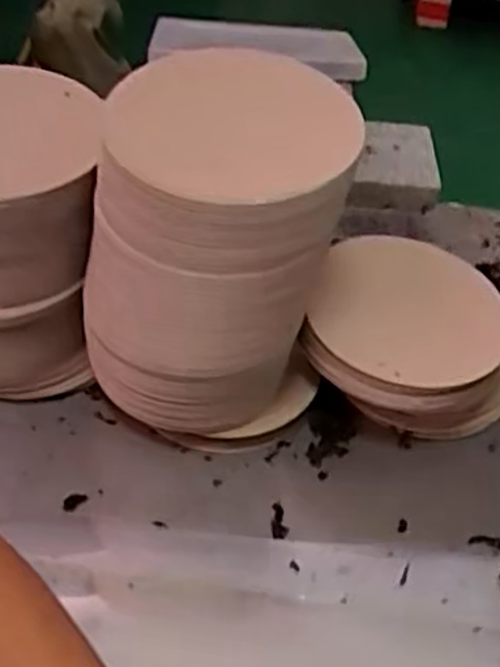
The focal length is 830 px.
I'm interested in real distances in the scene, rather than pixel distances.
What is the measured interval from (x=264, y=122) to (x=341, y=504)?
0.278 meters

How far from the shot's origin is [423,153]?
79.5cm

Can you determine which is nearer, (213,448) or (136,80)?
(136,80)

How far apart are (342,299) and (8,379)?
0.258m

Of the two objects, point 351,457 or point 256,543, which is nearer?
point 256,543

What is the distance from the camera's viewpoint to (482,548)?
598 millimetres

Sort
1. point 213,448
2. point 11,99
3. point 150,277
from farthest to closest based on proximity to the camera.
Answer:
point 213,448 → point 11,99 → point 150,277

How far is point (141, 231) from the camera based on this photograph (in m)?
0.502

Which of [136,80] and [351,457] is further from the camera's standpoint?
[351,457]

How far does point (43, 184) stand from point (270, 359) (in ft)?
0.602

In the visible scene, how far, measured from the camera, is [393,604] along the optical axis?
1.789 feet

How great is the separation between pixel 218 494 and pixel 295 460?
2.74 inches

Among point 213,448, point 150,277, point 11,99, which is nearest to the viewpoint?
point 150,277

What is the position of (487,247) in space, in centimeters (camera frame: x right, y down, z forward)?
(23.3, -8.3, 83.8)

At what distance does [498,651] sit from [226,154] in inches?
14.42

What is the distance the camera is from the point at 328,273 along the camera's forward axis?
0.629m

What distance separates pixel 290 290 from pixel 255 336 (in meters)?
0.038

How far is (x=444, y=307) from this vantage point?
617 millimetres

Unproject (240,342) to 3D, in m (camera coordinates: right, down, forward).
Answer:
(-0.006, 0.006, 0.540)

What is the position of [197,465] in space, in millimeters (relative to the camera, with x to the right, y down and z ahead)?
(-40, 101, 629)

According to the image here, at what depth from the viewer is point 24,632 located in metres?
0.342

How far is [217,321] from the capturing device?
1.726 feet

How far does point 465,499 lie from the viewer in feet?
2.059
